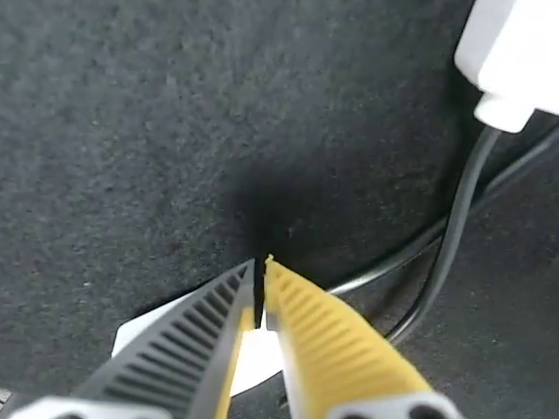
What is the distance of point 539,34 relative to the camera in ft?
0.316

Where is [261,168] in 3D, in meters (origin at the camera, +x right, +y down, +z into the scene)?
(-0.005, -0.011, 0.118)

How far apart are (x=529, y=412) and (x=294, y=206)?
5.80 inches

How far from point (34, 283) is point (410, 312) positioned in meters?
0.117

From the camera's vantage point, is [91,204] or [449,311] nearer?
[91,204]

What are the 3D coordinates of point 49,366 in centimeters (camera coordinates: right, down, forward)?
(-7.6, 5.2, 14.7)

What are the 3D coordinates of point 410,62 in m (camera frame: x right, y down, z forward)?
(0.032, -0.036, 0.107)

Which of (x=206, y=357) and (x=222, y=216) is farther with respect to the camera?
(x=222, y=216)

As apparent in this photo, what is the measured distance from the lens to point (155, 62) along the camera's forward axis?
10.1 cm

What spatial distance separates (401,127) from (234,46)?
0.047 meters

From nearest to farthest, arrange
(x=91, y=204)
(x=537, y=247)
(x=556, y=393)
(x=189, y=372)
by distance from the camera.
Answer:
(x=189, y=372)
(x=91, y=204)
(x=537, y=247)
(x=556, y=393)

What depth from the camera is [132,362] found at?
3.53 inches

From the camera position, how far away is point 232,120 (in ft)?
0.361

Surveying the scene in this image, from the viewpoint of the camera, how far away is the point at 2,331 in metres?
0.138

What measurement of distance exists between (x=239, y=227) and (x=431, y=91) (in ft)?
0.204

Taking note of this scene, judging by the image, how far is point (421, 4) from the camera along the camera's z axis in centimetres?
10.0

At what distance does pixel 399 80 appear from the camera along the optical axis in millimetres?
109

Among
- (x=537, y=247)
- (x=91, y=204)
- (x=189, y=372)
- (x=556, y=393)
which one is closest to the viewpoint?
(x=189, y=372)

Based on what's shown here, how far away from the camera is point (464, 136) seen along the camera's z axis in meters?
0.119

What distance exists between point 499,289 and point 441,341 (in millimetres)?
28

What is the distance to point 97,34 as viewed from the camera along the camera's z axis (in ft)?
0.318

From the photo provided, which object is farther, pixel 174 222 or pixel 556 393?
pixel 556 393

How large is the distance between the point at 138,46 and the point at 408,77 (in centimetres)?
6.4
